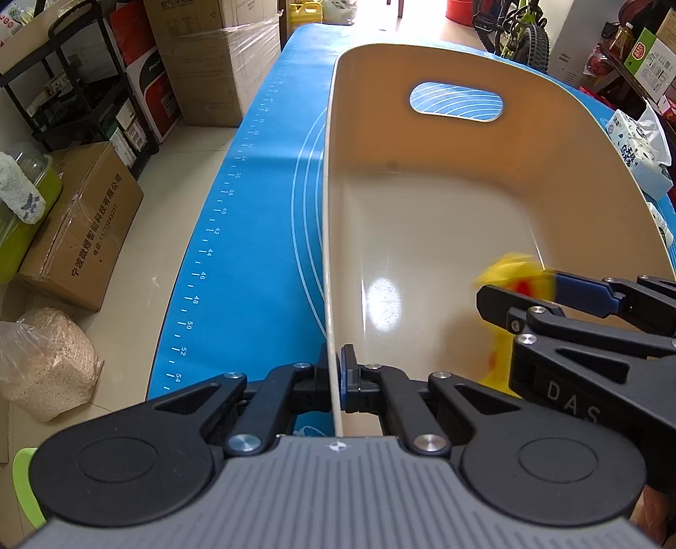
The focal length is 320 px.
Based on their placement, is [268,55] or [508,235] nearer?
[508,235]

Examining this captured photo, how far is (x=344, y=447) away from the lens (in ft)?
0.180

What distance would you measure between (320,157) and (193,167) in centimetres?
73.7

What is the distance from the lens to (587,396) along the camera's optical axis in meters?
0.061

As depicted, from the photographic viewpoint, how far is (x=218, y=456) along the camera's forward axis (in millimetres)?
52

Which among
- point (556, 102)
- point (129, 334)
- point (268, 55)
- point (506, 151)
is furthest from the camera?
point (268, 55)

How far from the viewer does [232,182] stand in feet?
0.840

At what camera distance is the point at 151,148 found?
838mm

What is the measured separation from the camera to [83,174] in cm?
54.3

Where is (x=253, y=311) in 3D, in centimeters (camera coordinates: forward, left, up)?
(21.0, 5.8, -2.5)

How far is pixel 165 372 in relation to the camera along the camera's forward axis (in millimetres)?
188

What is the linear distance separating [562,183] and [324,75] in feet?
0.948

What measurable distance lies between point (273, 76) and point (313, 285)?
0.281m

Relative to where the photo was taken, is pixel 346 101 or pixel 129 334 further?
pixel 129 334

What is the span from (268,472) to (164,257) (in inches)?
31.27

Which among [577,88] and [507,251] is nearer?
[507,251]

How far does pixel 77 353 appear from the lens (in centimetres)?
50.8

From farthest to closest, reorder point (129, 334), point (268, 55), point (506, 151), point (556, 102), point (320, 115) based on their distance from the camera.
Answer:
point (268, 55) > point (129, 334) > point (320, 115) > point (506, 151) > point (556, 102)

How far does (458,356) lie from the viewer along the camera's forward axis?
0.198 m

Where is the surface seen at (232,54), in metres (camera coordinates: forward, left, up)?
(0.659, 0.285, 0.592)

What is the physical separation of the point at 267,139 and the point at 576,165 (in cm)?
27.4

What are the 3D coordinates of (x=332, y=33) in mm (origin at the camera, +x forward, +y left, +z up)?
(384, 10, 373)

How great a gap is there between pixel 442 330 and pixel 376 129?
0.156 metres
